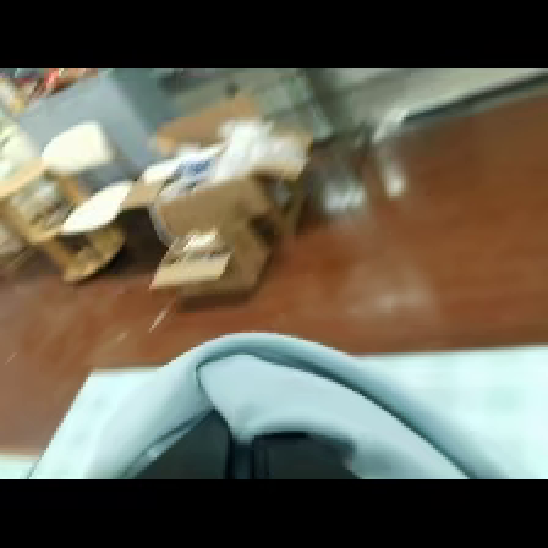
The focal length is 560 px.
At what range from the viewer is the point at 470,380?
67.9 centimetres

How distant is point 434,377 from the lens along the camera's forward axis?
2.322ft

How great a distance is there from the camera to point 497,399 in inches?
25.36

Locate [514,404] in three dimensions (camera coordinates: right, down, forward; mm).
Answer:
(310, 113, 630)

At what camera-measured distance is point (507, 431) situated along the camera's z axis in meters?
0.612

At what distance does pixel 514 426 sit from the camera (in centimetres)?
61.1

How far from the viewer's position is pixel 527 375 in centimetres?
64.9

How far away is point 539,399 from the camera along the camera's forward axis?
2.039 feet

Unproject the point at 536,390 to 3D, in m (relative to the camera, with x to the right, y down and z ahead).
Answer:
(0.335, 0.096, 0.631)

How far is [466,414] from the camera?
0.650 meters

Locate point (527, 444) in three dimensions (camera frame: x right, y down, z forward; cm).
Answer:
(30.4, 14.7, 59.2)

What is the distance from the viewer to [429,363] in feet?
2.381
